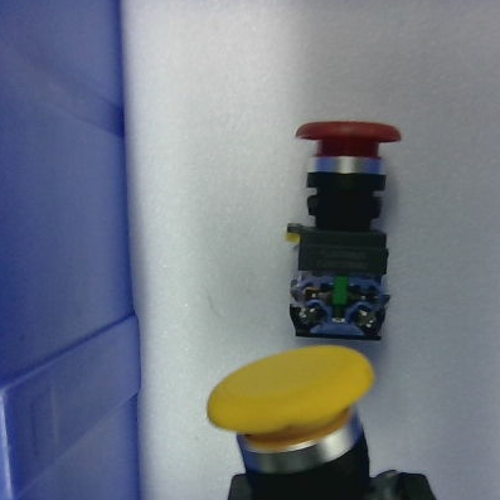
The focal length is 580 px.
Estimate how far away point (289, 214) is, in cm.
23.9
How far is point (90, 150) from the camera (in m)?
0.20
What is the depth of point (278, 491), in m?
0.14
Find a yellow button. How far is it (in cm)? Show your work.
Location: (295, 391)
Edge pixels: (208, 407), (373, 379)
Size in pixels = √((373 − 208)² + (407 − 379)²) = 167 px
Actual size ≈ 4.2 cm
Depth = focal length × actual size ÷ size in pixels = 580 × 4.2 ÷ 167 = 14.6 cm
